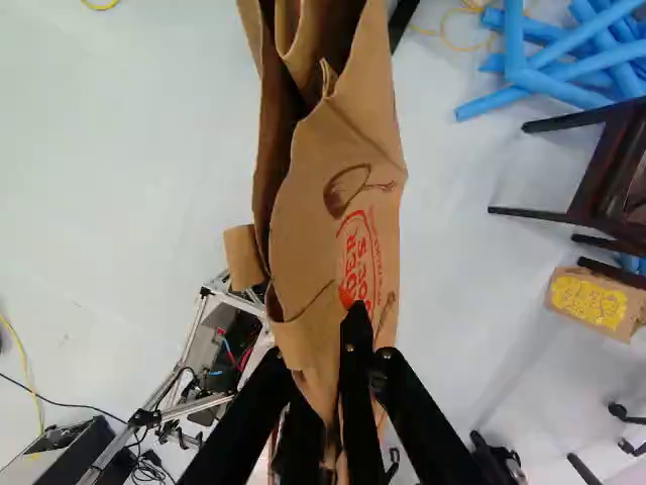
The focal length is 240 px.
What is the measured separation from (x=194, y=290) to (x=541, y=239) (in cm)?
168.9

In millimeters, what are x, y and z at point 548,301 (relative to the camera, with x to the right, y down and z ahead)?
(1064, 242, 1172)

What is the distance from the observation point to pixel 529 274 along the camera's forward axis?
1155 millimetres

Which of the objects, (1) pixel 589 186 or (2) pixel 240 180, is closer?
(1) pixel 589 186

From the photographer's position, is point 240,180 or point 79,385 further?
point 79,385

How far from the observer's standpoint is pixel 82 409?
1.37 meters

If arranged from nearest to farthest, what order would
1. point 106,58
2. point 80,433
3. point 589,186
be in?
point 589,186 < point 106,58 < point 80,433

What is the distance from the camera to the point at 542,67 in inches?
32.93

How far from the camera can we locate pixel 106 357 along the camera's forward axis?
1282 millimetres

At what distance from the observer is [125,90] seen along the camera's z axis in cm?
97.4

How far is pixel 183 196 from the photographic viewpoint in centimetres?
108.8

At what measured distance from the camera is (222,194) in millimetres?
1086

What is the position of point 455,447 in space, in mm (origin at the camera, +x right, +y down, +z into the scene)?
(43, 69, 84)

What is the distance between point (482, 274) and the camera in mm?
1158

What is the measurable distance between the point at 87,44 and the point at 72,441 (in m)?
2.02

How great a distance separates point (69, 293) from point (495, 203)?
2129 millimetres

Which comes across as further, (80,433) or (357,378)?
(80,433)

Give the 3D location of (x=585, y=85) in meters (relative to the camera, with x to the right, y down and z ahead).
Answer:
(1.016, -0.673, 0.919)

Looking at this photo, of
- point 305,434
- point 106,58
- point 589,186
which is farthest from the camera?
point 106,58

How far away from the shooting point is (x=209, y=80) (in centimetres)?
96.7

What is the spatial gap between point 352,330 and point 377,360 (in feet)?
0.09

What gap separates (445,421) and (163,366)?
64.97 inches

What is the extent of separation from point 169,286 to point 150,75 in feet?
3.06
